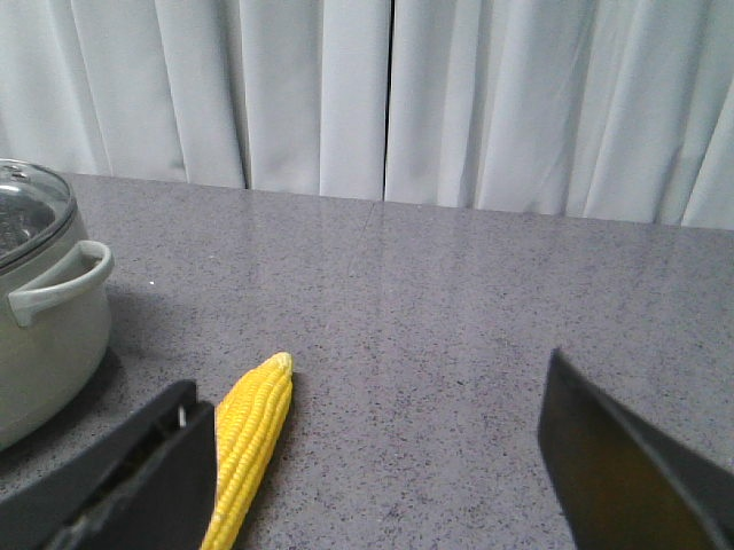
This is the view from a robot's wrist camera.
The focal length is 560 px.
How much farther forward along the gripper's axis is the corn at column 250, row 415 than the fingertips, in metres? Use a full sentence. To be level with the corn at column 250, row 415, the gripper must still advance 0.207 metres.
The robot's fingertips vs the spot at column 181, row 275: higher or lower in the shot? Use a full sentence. In the shot, the robot's fingertips appear lower than the spot at column 181, row 275.
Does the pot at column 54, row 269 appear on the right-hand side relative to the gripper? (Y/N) N
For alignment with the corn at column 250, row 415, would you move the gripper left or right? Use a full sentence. Relative to my fingers, the corn at column 250, row 415 is on my left.
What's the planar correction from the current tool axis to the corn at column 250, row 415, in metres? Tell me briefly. Move the gripper 0.077 metres left and 0.148 metres down.
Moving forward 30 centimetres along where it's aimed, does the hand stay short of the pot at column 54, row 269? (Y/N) N
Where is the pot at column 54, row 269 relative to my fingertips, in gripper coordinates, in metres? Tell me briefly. Move 0.202 metres left, 0.061 metres down and 0.239 metres forward.
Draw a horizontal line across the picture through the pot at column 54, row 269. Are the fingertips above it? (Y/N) N.
